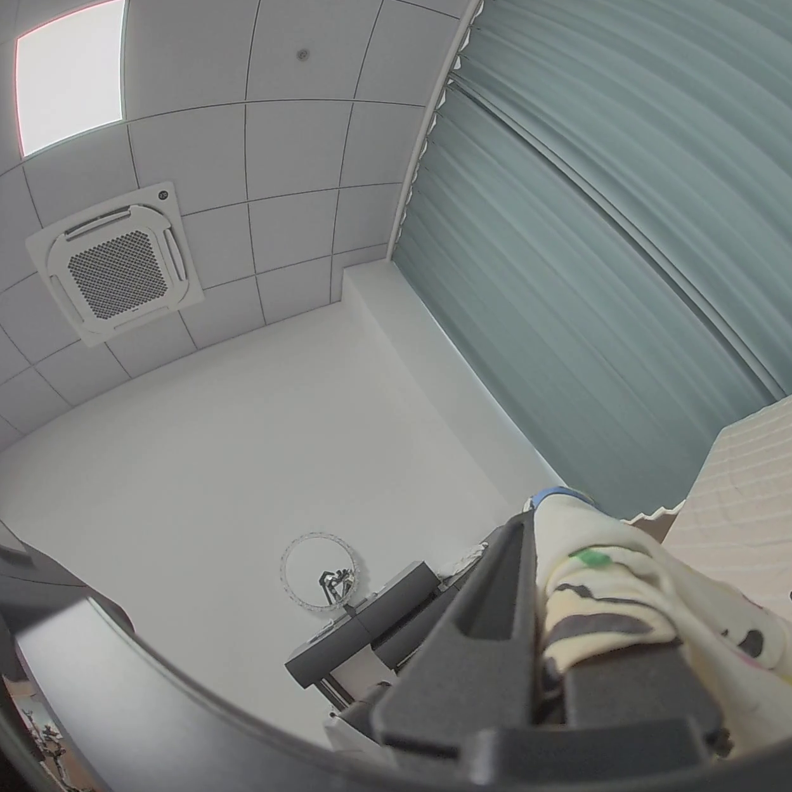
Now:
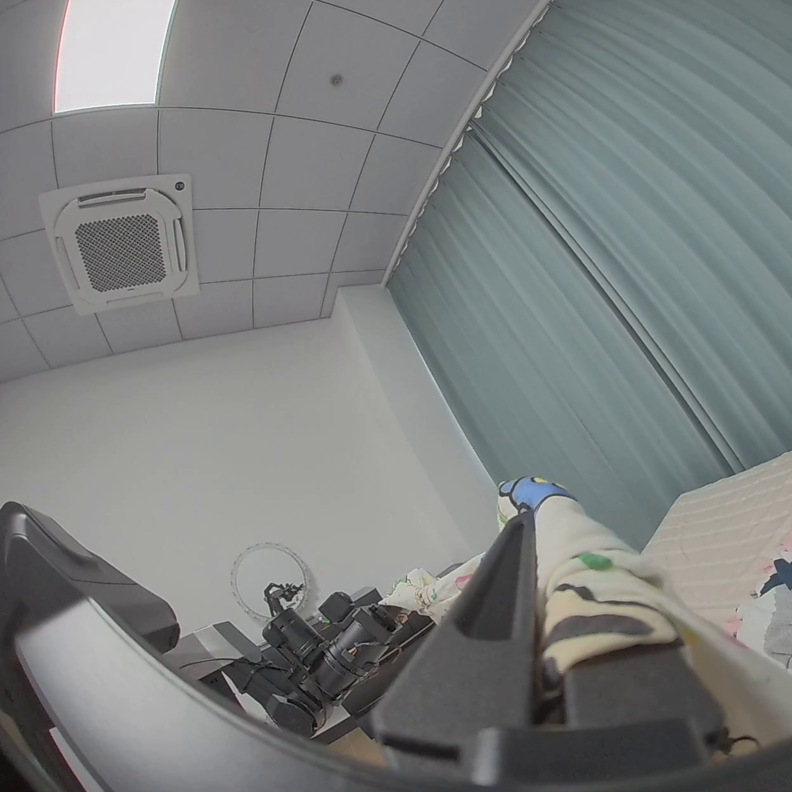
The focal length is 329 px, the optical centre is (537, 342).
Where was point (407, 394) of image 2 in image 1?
[429, 364]
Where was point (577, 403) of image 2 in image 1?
[604, 347]
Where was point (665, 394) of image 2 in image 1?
[695, 325]
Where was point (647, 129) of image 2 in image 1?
[640, 48]
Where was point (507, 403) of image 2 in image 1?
[532, 357]
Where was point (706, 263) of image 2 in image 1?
[724, 180]
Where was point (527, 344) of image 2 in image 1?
[544, 293]
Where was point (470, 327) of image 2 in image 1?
[483, 285]
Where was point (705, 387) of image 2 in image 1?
[737, 312]
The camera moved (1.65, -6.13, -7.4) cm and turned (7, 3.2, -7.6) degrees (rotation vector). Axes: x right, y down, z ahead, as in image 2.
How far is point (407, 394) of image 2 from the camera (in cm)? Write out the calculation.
In image 1: (429, 364)
Lens distortion: small
Corrected for the turn = (429, 364) rotated by (-7, -3.2, 7.6) degrees = (402, 389)
Parallax in x = 402 - 407 = -5 px, too small to triangulate
Depth by eye ≈ 238.8 cm
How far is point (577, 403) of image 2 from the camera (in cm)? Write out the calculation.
In image 1: (604, 347)
Lens distortion: small
Corrected for the turn = (604, 347) rotated by (-7, -3.2, 7.6) degrees = (582, 395)
Parallax in y = 395 - 403 = -8 px, too small to triangulate
Depth by eye ≈ 180.0 cm
